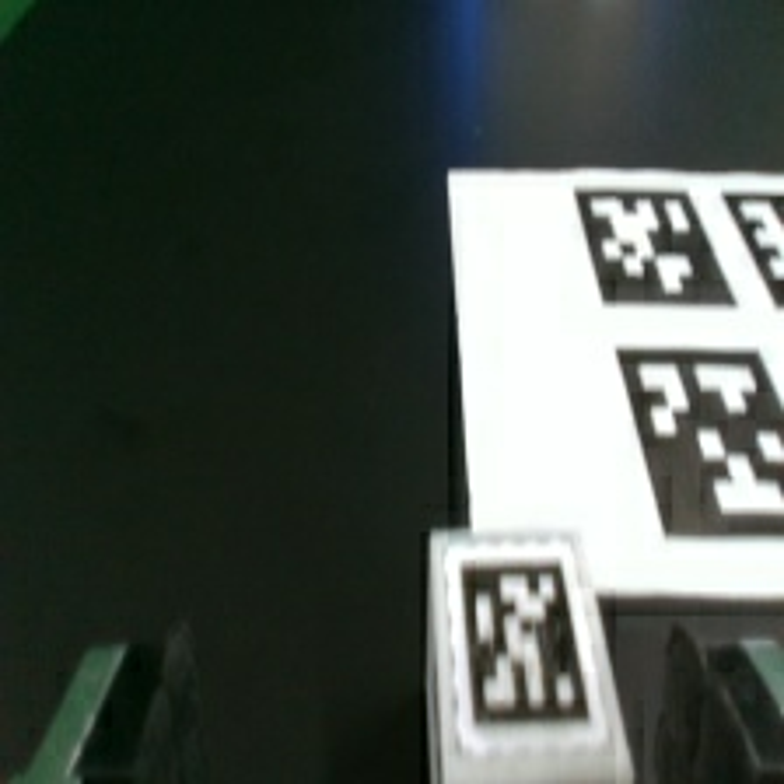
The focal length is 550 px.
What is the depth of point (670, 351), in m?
0.18
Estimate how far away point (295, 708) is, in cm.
12.8
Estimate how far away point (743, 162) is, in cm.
24.5
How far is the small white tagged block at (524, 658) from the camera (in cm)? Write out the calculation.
Real span ≈ 3.1 cm
Edge pixels: (428, 658), (607, 658)
Span in pixels = 607 - 428 = 179 px
Depth = focal length × real span / span in pixels = 550 × 3.1 / 179 = 9.5 cm
